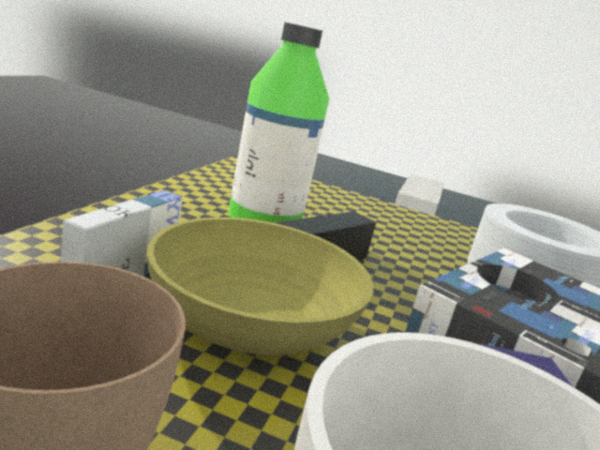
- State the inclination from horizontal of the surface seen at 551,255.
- 90°
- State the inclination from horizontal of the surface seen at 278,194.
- 90°
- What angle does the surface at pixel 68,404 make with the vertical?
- 1°
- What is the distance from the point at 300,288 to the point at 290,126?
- 134 millimetres
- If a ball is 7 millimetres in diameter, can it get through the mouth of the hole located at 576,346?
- yes
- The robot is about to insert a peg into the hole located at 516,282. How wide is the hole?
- 50 millimetres
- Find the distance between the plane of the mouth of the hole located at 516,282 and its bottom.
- 15 millimetres
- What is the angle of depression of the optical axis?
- 20°
